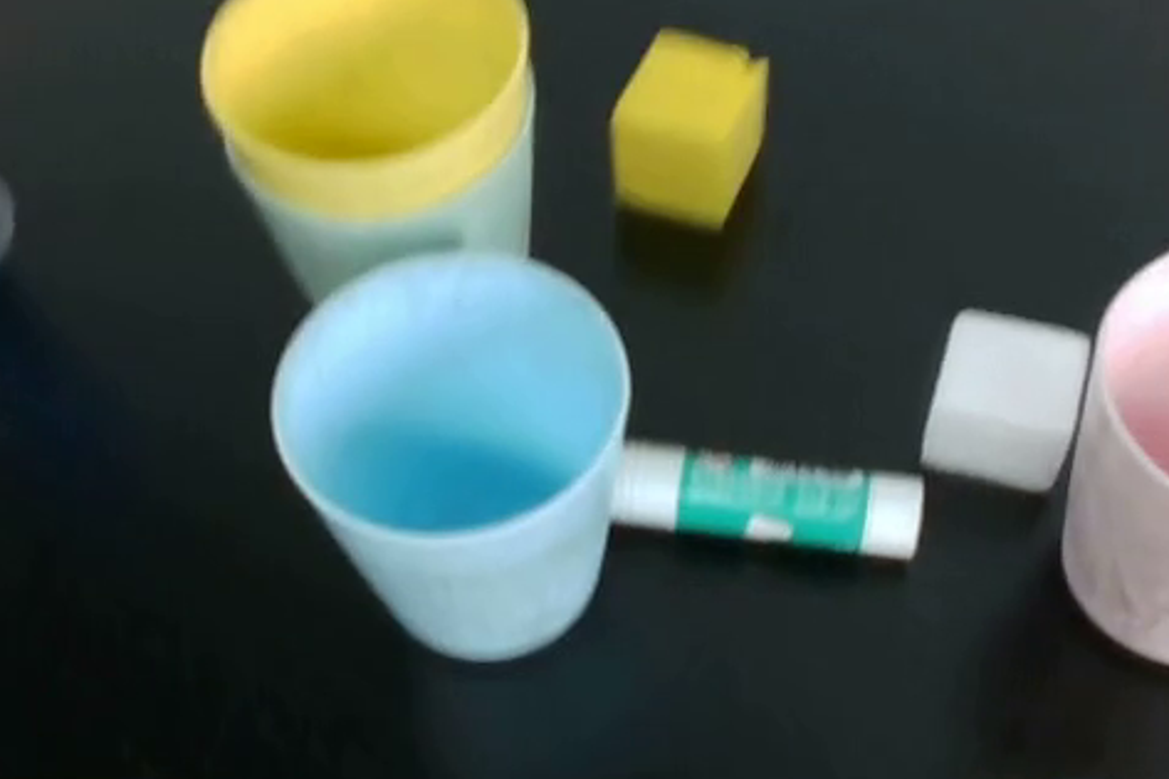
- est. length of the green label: 5 centimetres
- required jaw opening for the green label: 2 centimetres
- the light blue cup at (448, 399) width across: 7 centimetres
